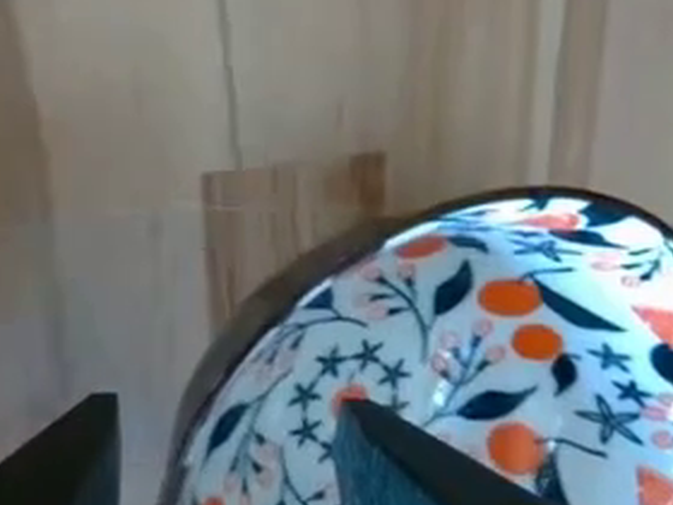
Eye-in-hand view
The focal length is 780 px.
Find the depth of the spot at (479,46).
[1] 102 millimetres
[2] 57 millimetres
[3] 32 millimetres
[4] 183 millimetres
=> 4
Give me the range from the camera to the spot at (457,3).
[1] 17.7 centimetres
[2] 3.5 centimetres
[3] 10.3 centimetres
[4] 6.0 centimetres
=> 1
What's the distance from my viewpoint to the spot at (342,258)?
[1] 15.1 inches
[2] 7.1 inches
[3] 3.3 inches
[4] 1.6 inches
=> 2
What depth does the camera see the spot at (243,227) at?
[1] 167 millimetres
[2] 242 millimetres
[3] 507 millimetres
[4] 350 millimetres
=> 1
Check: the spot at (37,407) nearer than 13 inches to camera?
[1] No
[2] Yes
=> 2
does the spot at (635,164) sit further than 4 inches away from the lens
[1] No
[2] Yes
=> 2
